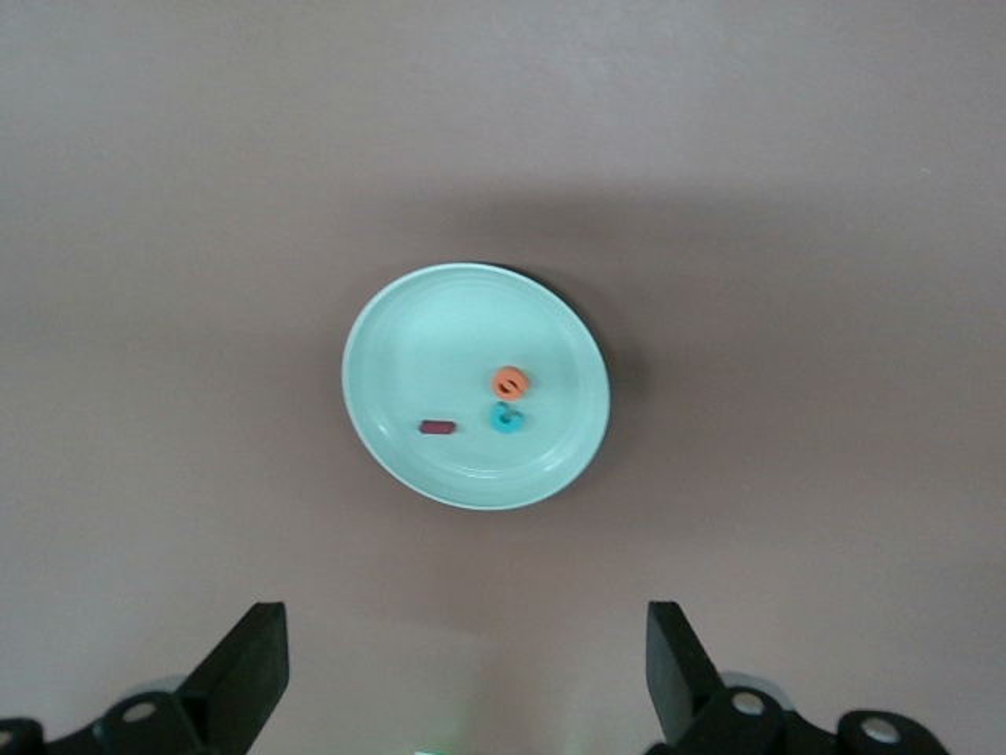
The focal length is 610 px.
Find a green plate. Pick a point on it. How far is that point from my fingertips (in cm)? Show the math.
Where the fingertips would meet: pixel (469, 614), depth ~ 16.4 cm
Green plate: pixel (428, 345), depth ~ 45.5 cm
Forward = object depth - fingertip depth = 45.5 - 16.4 = 29.1 cm
Right of the fingertips ~ -4.9 cm
Down from the fingertips ~ -9.1 cm
Distance = sqrt(forward**2 + right**2 + down**2) = sqrt(29.1**2 + (-4.9)**2 + (-9.1)**2) = 30.9 cm
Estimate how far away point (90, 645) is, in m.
0.672
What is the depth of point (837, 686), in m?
0.530
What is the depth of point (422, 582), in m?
0.557
